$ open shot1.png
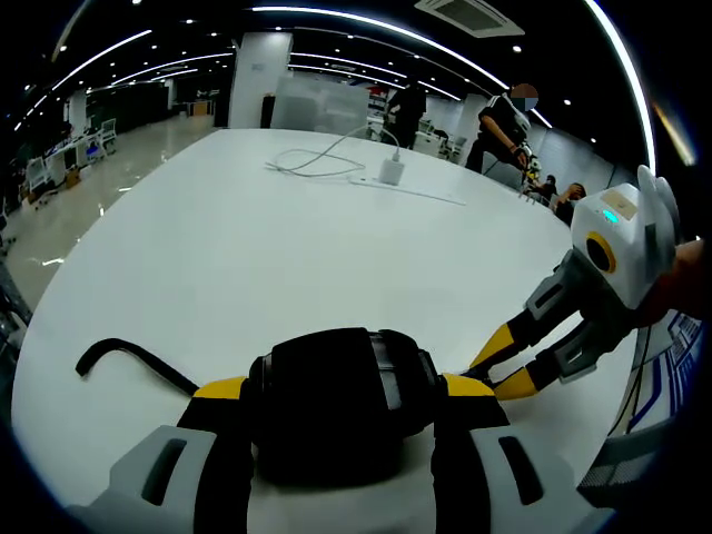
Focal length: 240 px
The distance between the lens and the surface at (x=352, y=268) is 9.7 in.
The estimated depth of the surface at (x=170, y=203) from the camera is 10.7 in.
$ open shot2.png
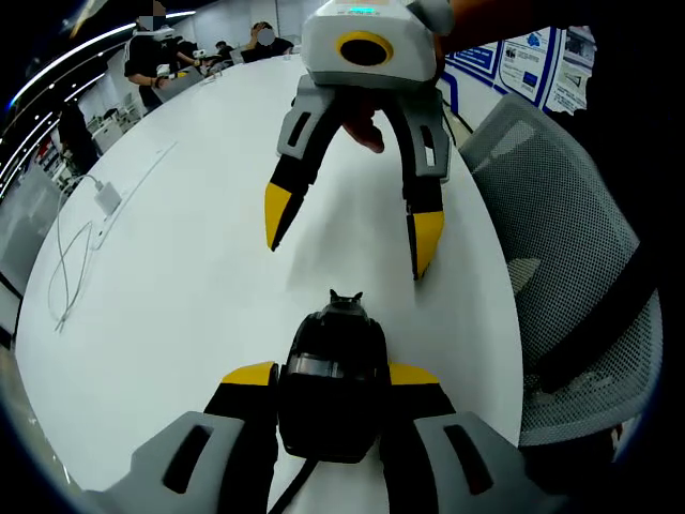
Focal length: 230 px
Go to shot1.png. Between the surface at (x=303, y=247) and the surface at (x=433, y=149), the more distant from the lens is the surface at (x=433, y=149).
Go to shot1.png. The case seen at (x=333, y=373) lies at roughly 2.8 in from the camera.
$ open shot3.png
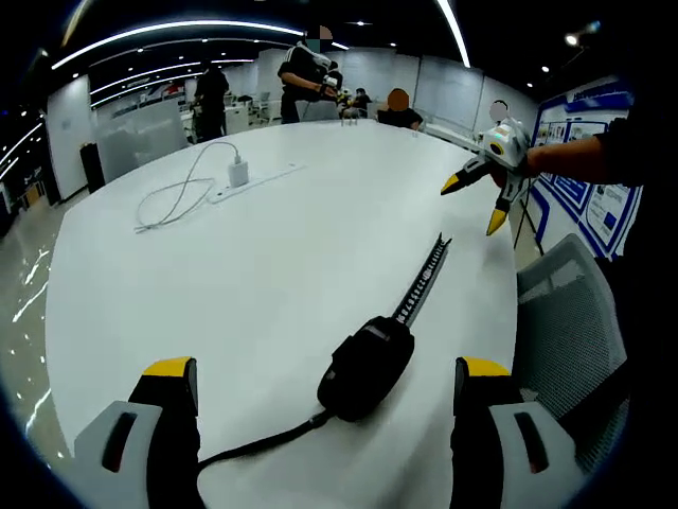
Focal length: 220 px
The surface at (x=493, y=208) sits 22.4 in from the camera.
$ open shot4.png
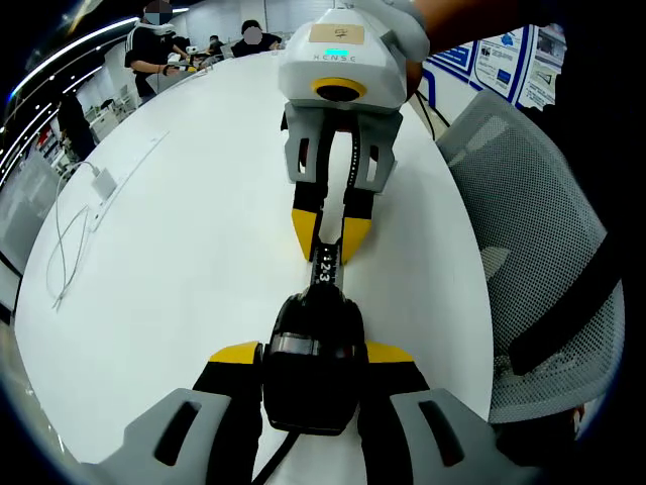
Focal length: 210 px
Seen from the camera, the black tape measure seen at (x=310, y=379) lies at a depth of 2.8 in.
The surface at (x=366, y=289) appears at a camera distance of 7.2 in.
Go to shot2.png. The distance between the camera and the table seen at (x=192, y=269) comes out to 7.8 in.
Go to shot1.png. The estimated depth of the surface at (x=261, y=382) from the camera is 3.1 in.
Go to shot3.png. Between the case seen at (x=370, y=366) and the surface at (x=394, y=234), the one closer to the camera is the case seen at (x=370, y=366).
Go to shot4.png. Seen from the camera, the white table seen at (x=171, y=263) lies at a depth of 7.6 in.
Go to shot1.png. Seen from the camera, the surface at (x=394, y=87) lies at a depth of 186.7 in.
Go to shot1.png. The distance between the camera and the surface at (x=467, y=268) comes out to 11.8 in.
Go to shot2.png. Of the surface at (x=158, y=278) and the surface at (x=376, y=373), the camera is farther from the surface at (x=158, y=278).
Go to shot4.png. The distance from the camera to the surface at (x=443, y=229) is 8.5 in.
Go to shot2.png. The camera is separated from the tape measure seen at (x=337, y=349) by 3.5 in.
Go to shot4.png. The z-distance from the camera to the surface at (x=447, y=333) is 6.3 in.
